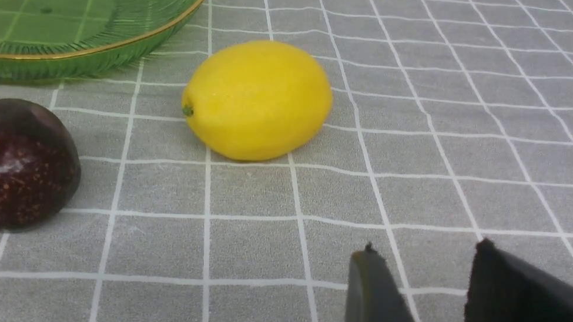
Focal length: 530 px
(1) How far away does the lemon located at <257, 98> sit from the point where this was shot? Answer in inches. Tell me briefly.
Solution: The estimated depth of the lemon located at <257, 98> from the camera is 10.7 inches.
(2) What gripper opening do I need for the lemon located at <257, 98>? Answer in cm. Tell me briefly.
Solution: The real-world width of the lemon located at <257, 98> is close to 8.0 centimetres.
